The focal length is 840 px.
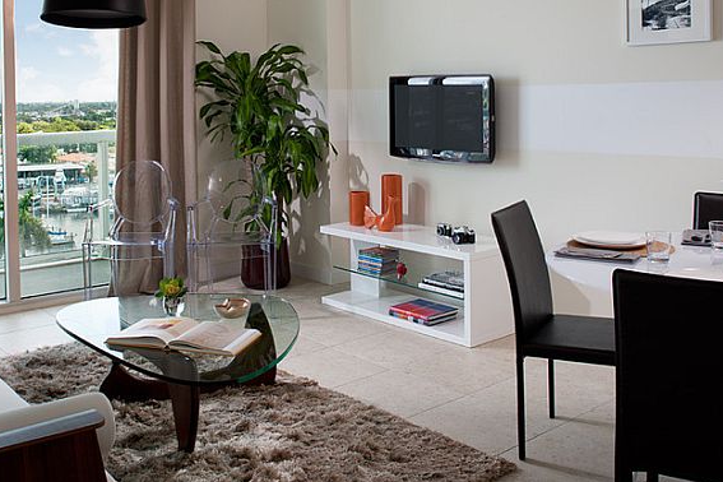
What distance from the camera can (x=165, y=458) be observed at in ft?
9.35

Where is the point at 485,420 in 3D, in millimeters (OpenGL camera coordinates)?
(484, -707, -3349)

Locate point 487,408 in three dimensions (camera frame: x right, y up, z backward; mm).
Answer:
(513, -687, -3479)

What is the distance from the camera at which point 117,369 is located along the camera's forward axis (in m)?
3.38

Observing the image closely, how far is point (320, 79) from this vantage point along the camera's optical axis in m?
5.65

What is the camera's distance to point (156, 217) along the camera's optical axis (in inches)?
207

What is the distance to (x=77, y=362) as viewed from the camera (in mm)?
3924

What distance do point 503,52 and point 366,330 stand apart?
171 cm

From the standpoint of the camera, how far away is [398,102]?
5224 mm

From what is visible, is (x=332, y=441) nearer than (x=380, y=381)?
Yes

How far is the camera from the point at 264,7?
240 inches

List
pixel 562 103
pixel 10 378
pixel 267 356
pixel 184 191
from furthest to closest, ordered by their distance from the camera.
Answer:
pixel 184 191 > pixel 562 103 > pixel 10 378 > pixel 267 356

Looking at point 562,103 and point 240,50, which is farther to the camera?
point 240,50

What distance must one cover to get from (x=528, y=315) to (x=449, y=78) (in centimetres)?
228

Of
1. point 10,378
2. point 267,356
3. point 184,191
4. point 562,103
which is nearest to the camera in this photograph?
point 267,356

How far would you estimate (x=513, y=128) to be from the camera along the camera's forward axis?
15.4 feet

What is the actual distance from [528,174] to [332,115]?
1556mm

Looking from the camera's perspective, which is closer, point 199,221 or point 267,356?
point 267,356

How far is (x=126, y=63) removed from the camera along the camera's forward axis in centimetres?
524

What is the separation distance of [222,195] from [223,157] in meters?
0.29

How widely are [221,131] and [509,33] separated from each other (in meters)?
2.18

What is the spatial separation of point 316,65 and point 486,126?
1.49 metres

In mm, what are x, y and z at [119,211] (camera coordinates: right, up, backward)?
(-1526, 190, -5196)
